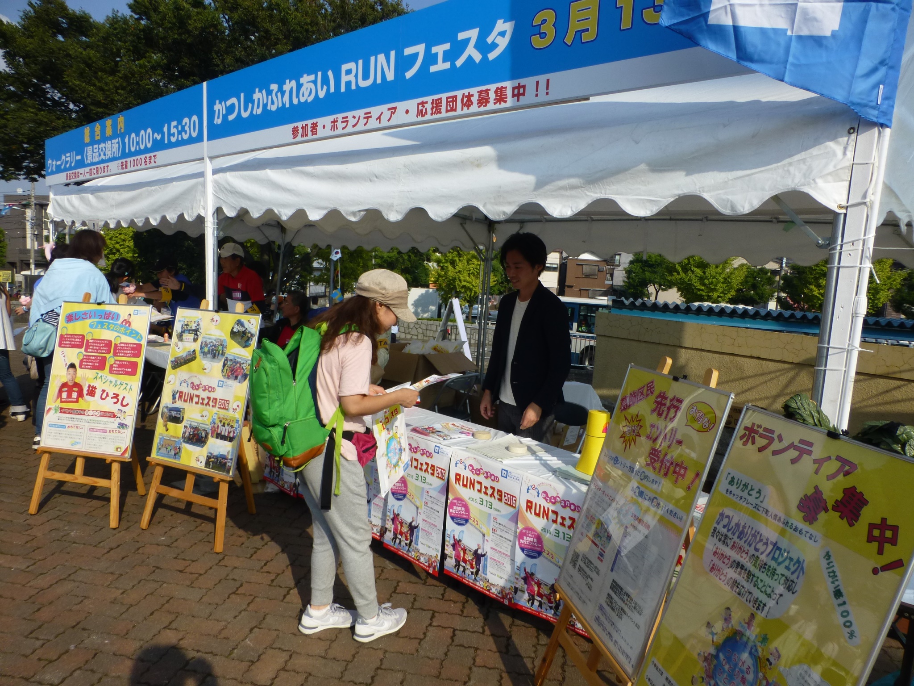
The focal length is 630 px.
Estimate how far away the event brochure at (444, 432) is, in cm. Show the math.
Edge pixels: (409, 431), (472, 431)
True span ≈ 32.8 cm
Span in pixels = 472 - 409 = 63 px
Depth = focal length * true span / span in pixels = 630 * 32.8 / 63 = 328.0 cm
